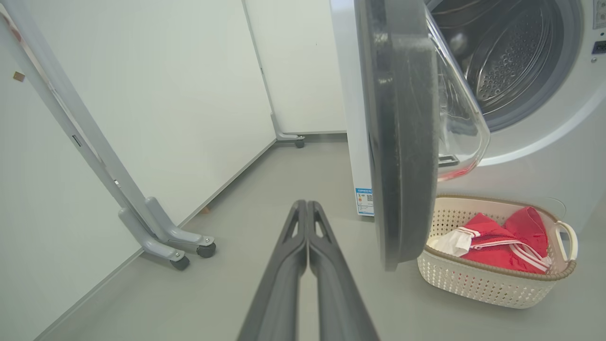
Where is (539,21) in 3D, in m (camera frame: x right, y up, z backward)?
(0.433, 0.295, -0.398)

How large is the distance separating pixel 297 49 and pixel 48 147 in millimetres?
978

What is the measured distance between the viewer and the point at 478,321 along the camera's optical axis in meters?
0.469

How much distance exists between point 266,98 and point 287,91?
0.133 m

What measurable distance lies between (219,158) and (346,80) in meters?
0.718

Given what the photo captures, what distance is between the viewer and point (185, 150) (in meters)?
0.918

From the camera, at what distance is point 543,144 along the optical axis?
0.491 meters

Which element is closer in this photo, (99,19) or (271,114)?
(99,19)

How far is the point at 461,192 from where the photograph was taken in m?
0.606

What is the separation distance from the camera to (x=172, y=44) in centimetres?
81.1

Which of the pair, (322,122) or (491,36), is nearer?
(491,36)

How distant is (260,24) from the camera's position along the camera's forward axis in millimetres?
1086

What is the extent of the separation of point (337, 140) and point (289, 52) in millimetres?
499

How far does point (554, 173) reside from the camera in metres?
0.512

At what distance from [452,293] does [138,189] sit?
95.6 centimetres

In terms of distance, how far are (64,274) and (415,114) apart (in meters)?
0.942

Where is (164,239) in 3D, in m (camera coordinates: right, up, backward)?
(-0.466, -0.196, -0.757)

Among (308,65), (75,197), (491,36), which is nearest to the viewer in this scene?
(491,36)

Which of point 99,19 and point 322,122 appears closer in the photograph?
point 99,19

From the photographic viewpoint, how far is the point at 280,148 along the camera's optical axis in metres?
1.321

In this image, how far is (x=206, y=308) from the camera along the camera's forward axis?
53.9 centimetres

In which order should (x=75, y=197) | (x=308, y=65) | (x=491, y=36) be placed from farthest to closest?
(x=308, y=65)
(x=75, y=197)
(x=491, y=36)

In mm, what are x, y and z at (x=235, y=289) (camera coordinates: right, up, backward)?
(-175, -272, -574)
